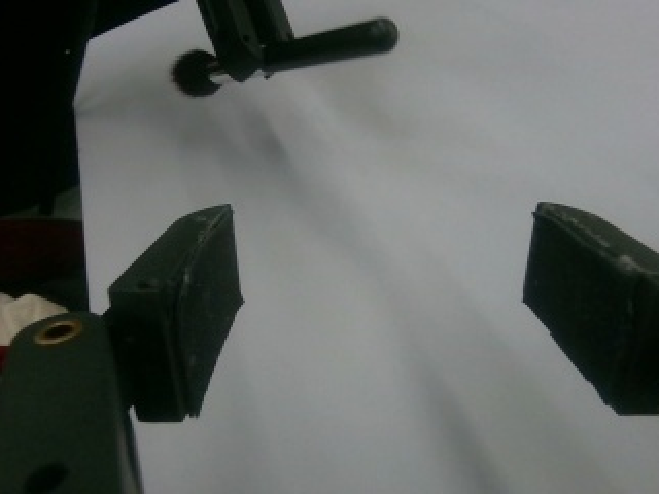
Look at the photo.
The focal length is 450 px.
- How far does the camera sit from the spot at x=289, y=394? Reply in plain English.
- The estimated depth of the spot at x=289, y=394 from the camera is 17.9 centimeters.
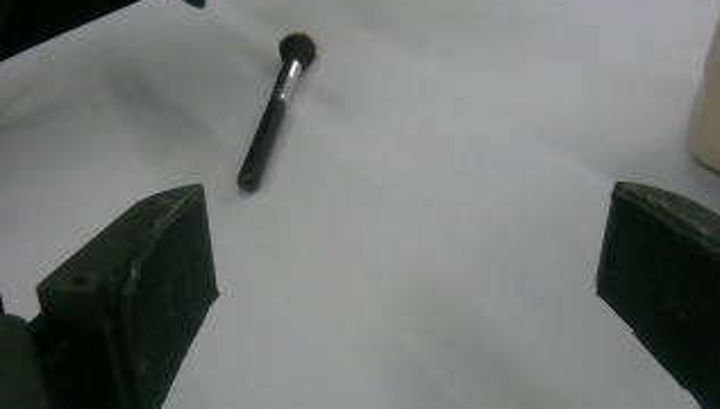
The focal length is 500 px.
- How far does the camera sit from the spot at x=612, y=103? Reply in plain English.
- The estimated depth of the spot at x=612, y=103 from the camera is 26.1 centimeters.
